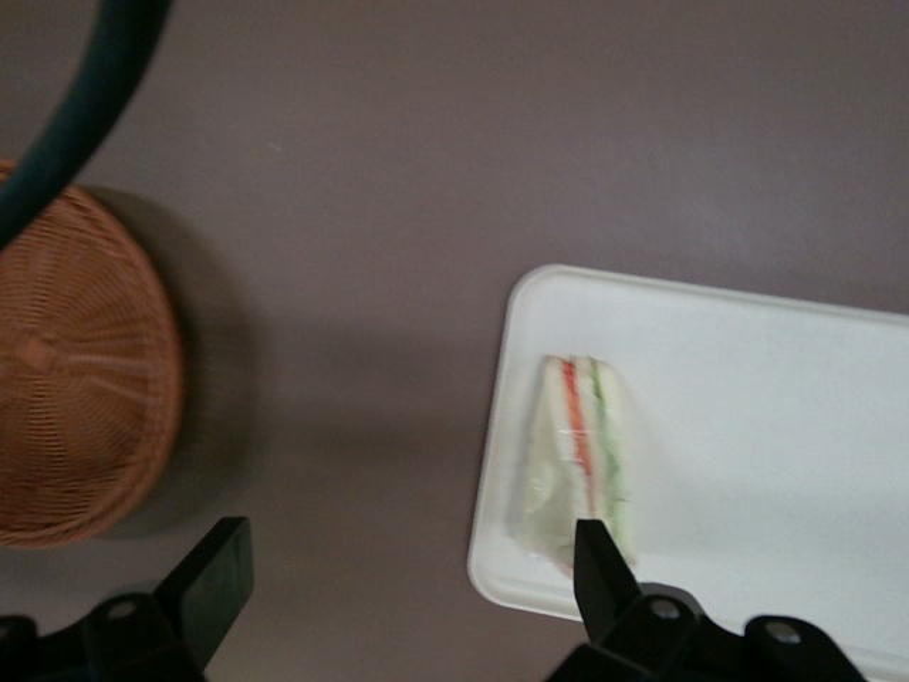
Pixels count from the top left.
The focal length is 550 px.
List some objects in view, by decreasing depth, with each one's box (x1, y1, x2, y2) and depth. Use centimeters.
- brown wicker basket: [0, 188, 182, 547], 43.1 cm
- wrapped sandwich: [518, 357, 633, 570], 40.2 cm
- white tray: [469, 266, 909, 681], 38.3 cm

